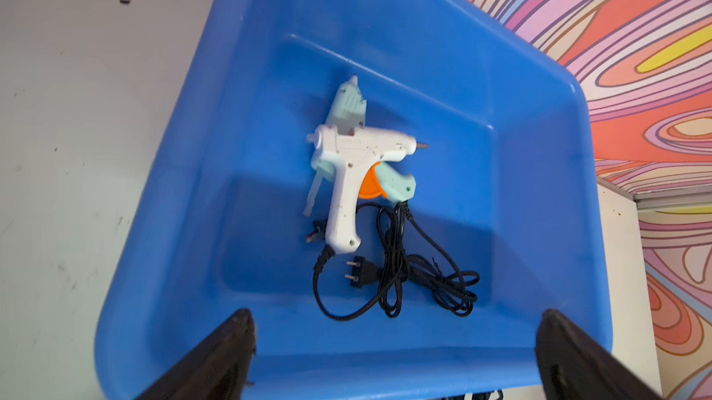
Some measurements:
Weighing the white hot melt glue gun at pixel (360, 160) against the blue storage box at pixel (382, 383), the one closer to the hand is the blue storage box.
